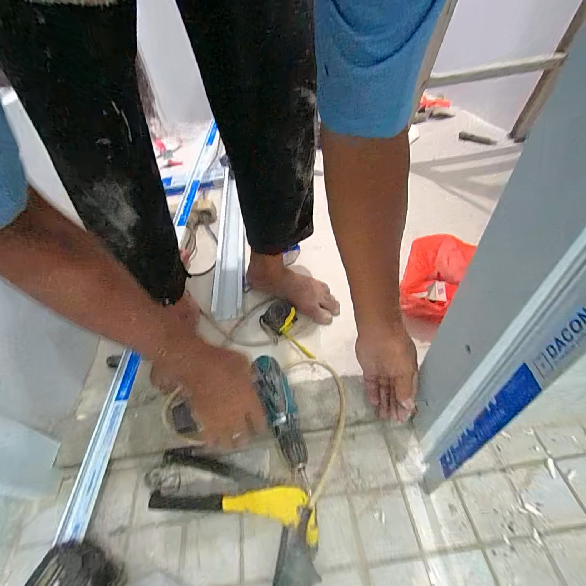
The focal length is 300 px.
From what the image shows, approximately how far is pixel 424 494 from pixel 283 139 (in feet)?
2.007

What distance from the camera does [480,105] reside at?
1.306 metres

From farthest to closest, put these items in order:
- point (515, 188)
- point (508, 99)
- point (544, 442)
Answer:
point (508, 99), point (544, 442), point (515, 188)

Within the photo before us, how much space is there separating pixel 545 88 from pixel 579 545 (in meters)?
1.336

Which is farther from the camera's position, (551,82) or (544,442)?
(551,82)

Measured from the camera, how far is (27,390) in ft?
1.681

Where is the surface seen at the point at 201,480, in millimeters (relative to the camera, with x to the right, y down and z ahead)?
(-144, 295, 474)

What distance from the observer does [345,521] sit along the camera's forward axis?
0.446 metres

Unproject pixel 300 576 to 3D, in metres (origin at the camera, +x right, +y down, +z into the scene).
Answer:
(0.009, 0.347, 0.368)

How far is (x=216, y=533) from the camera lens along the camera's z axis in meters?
0.446

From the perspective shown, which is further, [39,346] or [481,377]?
[39,346]

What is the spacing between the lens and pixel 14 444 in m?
0.451

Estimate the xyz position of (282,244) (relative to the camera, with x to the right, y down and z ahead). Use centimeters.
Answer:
(-2.4, -10.7, 66.2)

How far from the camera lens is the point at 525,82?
3.864 feet

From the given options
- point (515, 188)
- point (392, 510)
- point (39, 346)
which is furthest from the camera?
point (39, 346)

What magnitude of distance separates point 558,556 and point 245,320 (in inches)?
25.39

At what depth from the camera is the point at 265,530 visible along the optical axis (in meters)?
0.441

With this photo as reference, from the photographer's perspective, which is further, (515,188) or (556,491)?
(556,491)

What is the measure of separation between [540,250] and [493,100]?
1445 millimetres

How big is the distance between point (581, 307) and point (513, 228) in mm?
122

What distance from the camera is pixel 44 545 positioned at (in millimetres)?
469

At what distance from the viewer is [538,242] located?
0.795 ft

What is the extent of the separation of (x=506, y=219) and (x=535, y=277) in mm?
83
